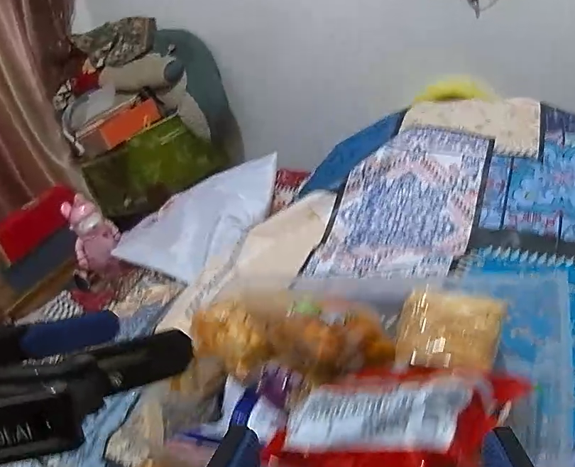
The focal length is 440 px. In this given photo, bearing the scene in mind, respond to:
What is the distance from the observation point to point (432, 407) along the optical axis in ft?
0.496

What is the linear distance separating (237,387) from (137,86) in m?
1.643

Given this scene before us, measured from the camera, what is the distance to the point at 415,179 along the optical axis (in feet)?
1.710

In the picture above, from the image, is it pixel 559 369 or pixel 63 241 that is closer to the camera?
pixel 559 369

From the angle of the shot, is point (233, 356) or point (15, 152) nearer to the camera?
point (233, 356)

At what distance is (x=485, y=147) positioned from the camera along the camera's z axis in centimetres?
51.5

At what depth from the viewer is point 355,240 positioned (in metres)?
0.507

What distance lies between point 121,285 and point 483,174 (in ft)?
2.582

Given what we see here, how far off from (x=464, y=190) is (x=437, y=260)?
0.466 feet

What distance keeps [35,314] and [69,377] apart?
98.3 cm

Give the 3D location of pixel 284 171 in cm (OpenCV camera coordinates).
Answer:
(-1.0, -14.5, 102.5)

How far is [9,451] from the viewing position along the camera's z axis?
9.8 cm

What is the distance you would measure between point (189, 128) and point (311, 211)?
1.269m

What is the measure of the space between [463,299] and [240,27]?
5.305ft

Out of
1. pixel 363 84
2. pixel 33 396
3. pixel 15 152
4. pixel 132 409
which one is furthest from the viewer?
pixel 15 152

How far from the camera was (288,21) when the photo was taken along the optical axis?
1461 millimetres

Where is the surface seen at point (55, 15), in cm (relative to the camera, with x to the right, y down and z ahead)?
(-116.0, -111.3, 173.5)

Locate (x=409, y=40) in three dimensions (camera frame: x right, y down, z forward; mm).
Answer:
(353, -635, 1282)

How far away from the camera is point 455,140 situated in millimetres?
536

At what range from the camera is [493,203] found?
1.527 feet

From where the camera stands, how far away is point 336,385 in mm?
203

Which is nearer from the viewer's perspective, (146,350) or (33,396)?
(33,396)

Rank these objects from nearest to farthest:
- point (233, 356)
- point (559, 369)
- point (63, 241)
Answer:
point (559, 369) → point (233, 356) → point (63, 241)
